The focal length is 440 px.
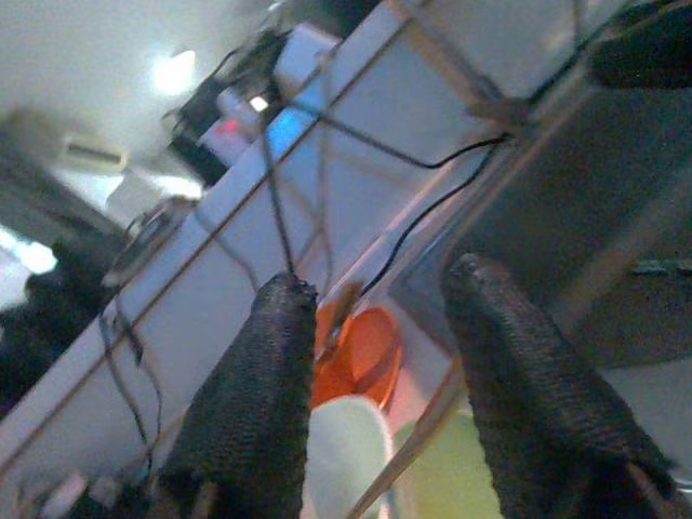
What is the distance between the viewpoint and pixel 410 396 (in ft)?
1.118

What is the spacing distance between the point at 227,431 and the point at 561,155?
1.798ft

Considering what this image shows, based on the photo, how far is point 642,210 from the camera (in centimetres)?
52.6

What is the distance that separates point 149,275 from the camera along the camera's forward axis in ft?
1.801

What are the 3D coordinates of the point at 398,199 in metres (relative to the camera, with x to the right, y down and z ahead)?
(0.066, -0.088, 0.591)

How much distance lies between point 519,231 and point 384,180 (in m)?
0.184

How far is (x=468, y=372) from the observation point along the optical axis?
0.083 meters

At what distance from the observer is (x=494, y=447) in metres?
0.071

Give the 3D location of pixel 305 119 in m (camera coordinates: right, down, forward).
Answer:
(-0.055, -0.181, 0.542)

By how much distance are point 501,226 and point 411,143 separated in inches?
6.51

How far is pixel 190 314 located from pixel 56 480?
0.956ft

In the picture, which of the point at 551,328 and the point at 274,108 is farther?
the point at 274,108

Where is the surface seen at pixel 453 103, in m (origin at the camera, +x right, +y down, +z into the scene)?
(0.138, -0.216, 0.580)

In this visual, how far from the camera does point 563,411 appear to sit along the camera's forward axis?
59mm

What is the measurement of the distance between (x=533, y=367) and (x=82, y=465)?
2.306ft

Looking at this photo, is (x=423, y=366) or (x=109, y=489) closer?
(x=423, y=366)

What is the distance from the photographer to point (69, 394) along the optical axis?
0.573 metres

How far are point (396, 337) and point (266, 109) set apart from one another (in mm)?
328

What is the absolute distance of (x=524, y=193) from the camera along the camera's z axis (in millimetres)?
513

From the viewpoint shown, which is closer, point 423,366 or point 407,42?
point 423,366

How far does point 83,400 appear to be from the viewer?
57.8cm

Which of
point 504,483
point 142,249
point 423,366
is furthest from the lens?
point 142,249

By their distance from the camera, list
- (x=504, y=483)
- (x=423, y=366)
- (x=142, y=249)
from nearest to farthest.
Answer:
(x=504, y=483) → (x=423, y=366) → (x=142, y=249)
